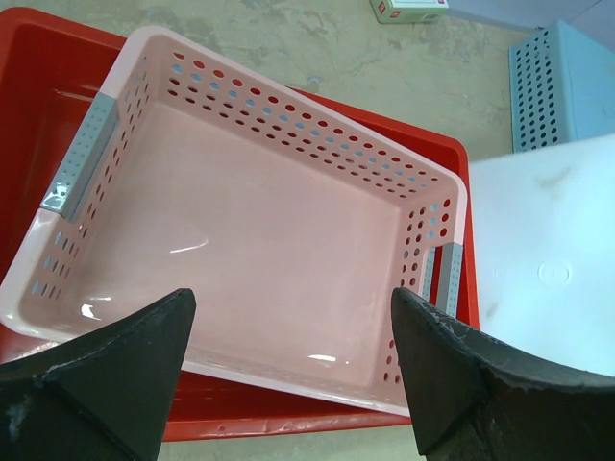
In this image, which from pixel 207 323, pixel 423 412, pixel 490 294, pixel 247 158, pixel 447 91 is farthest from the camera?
pixel 447 91

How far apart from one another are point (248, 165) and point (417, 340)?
0.27 meters

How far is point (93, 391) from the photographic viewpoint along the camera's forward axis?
0.08 metres

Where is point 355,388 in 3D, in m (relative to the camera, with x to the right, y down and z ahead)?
(0.037, 0.134, 0.323)

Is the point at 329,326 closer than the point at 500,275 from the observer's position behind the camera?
Yes

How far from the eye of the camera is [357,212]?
389 millimetres

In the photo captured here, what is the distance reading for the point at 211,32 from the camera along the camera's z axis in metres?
0.41

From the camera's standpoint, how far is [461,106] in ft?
1.84

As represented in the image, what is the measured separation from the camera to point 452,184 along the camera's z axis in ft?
1.13

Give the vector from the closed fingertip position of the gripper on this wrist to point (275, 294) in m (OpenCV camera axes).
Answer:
(-0.025, 0.030, 0.188)

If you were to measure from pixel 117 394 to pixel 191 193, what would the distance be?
252 mm

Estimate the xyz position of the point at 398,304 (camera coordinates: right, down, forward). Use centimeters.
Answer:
(3.1, 2.6, 13.5)

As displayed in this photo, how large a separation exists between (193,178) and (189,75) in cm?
8.4

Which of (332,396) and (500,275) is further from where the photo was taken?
(500,275)

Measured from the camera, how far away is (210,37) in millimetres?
411

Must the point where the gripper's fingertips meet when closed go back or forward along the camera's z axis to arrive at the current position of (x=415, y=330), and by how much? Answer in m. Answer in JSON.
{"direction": "back", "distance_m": 0.034}

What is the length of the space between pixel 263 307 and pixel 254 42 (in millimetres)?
307

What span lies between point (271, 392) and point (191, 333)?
8.9cm

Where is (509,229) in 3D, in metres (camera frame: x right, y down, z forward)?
(0.215, -0.005, 0.405)

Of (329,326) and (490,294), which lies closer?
(329,326)

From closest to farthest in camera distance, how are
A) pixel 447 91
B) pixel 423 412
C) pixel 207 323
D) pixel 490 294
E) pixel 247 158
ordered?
pixel 423 412
pixel 207 323
pixel 247 158
pixel 490 294
pixel 447 91

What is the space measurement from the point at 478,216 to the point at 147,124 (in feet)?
1.14

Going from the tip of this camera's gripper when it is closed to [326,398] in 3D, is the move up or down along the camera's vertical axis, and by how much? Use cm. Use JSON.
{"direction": "down", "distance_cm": 8.7}

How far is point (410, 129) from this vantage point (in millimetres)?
400

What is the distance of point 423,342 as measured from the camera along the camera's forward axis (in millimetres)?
107

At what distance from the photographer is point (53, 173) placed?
31.2cm

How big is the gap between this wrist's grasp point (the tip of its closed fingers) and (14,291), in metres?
0.15
